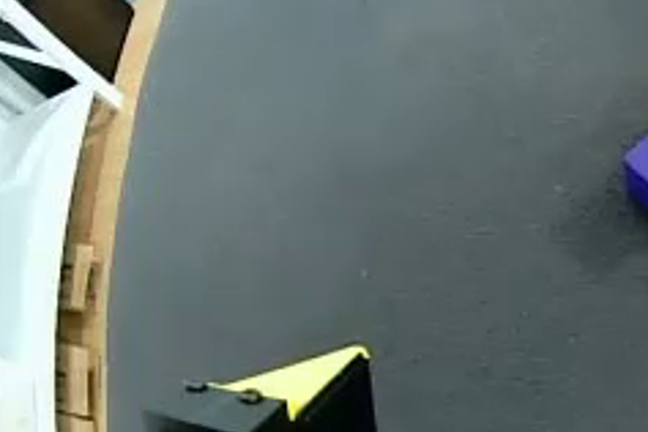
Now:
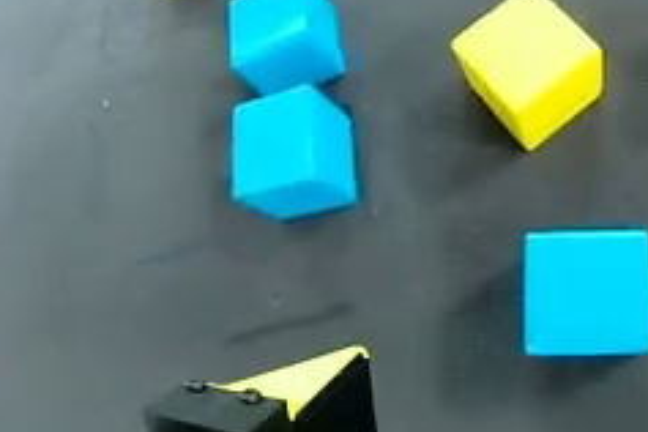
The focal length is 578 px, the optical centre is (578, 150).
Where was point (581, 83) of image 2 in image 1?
out of view
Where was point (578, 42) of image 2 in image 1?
out of view
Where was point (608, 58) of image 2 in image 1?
out of view
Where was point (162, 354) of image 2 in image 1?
out of view
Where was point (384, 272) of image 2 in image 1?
out of view
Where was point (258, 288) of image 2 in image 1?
out of view
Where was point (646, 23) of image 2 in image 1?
out of view
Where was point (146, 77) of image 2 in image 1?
out of view
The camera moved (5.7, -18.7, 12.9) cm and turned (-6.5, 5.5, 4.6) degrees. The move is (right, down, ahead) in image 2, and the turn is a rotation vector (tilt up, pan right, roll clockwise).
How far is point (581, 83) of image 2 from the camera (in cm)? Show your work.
Match in image 1: out of view, so can't triangulate
Depth by eye ≈ 16.4 cm
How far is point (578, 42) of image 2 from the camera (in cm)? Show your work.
Match in image 1: out of view, so can't triangulate
Depth by eye ≈ 15.6 cm
